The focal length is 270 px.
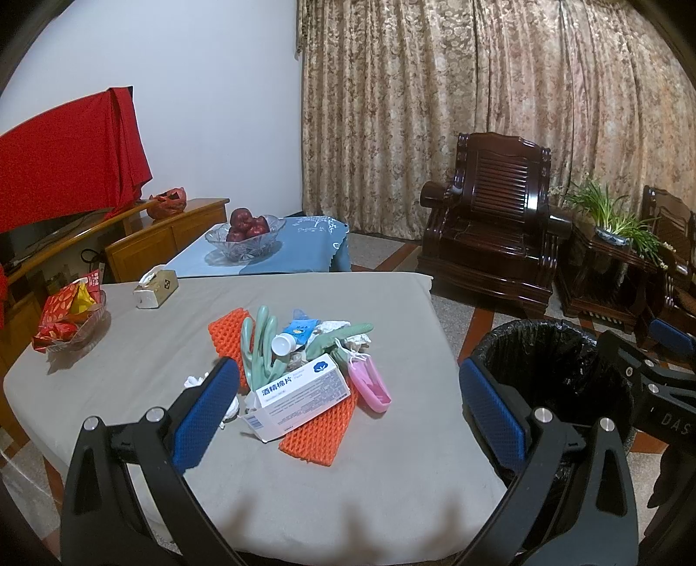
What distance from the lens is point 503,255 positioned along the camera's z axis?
1.20 m

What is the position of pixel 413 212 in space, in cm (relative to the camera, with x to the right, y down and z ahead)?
(57.3, -61.8, 225.8)

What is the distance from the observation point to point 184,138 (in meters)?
1.41

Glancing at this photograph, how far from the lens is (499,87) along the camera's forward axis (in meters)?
1.35

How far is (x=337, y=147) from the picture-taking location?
231.8 centimetres

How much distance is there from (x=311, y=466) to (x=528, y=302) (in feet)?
4.49

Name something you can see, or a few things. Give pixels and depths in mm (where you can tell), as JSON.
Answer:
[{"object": "small blue-and-white tube", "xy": [292, 338], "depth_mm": 357}, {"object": "orange foam fruit net", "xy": [320, 429]}, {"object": "grey cloth-covered tabletop", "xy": [348, 493], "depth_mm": 229}, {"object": "pink plastic case", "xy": [370, 384], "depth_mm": 335}]

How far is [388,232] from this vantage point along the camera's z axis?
2.45 m

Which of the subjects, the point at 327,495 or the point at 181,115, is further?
the point at 181,115

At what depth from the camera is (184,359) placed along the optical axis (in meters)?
0.42

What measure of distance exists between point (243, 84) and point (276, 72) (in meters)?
0.46

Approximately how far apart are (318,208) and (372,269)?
1.17 meters

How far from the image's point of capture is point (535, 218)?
1.43 meters

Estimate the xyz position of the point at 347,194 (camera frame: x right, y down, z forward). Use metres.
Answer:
(-0.005, -0.834, 2.428)

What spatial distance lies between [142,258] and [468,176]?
6.848ft

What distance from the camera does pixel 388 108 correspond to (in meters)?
1.94

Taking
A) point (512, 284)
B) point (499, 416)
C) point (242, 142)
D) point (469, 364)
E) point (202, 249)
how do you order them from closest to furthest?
1. point (499, 416)
2. point (469, 364)
3. point (202, 249)
4. point (512, 284)
5. point (242, 142)
